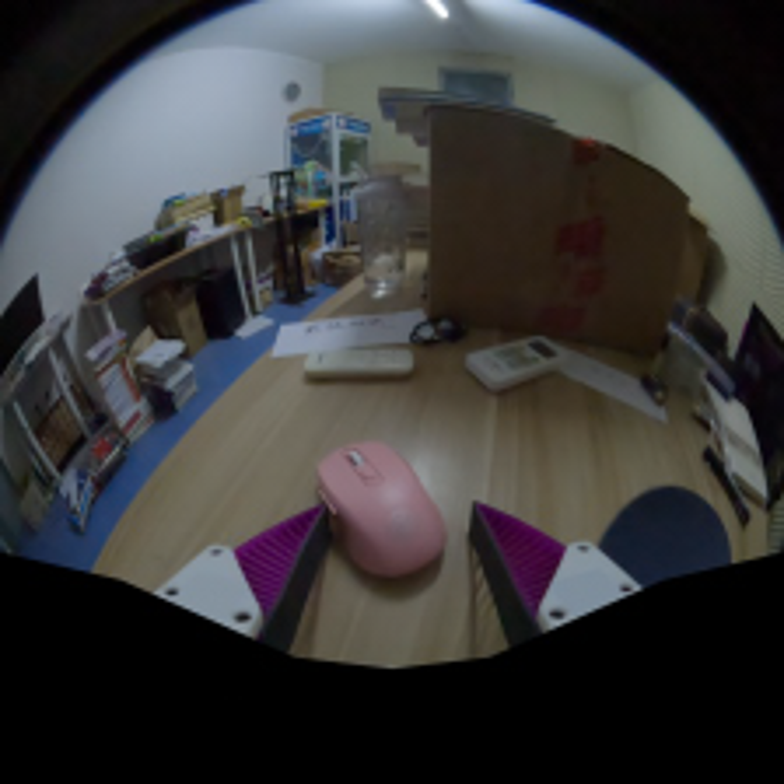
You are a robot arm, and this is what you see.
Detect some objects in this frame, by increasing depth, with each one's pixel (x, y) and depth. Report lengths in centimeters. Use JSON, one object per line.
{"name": "pink computer mouse", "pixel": [390, 523], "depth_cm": 15.9}
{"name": "cardboard box", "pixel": [554, 232], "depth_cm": 30.7}
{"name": "white remote control", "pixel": [505, 365], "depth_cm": 31.7}
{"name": "white paper sheet", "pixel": [614, 383], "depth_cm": 31.9}
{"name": "white remote control", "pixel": [337, 362], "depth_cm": 33.4}
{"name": "white paper sheet", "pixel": [358, 330], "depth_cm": 42.0}
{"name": "clear glass jar", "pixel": [383, 218], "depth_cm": 43.6}
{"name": "stack of papers", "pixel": [159, 362], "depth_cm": 118.4}
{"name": "cardboard box", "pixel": [173, 309], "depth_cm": 157.3}
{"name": "cardboard box", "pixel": [225, 204], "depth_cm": 179.4}
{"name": "black computer tower", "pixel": [218, 292], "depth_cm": 179.5}
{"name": "white paper sheet", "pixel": [257, 323], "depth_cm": 214.3}
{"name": "cardboard box", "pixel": [341, 267], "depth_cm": 252.6}

